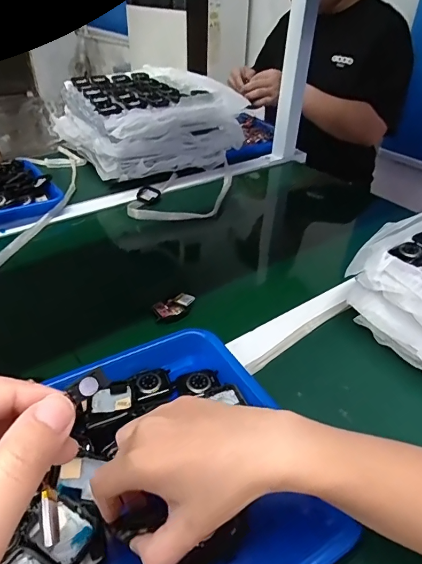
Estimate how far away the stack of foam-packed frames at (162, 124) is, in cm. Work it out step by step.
Endpoints: (54, 130), (248, 103)
Physical size ≈ 43.0 cm
Size in the image = √((248 - 54)² + (130 - 103)²) = 196 px
Focal length ≈ 410 px
Distance = focal length × physical size / size in the image = 410 × 43.0 / 196 = 89.9 cm
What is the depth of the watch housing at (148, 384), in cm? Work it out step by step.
Endpoints: (131, 390), (170, 381)
Physical size ≈ 3.9 cm
Size in the image = √((170 - 131)² + (390 - 381)²) = 40 px
Distance = focal length × physical size / size in the image = 410 × 3.9 / 40 = 40.0 cm
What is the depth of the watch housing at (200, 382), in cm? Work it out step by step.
Endpoints: (175, 389), (218, 378)
Physical size ≈ 4.3 cm
Size in the image = √((218 - 175)² + (389 - 378)²) = 44 px
Distance = focal length × physical size / size in the image = 410 × 4.3 / 44 = 40.1 cm
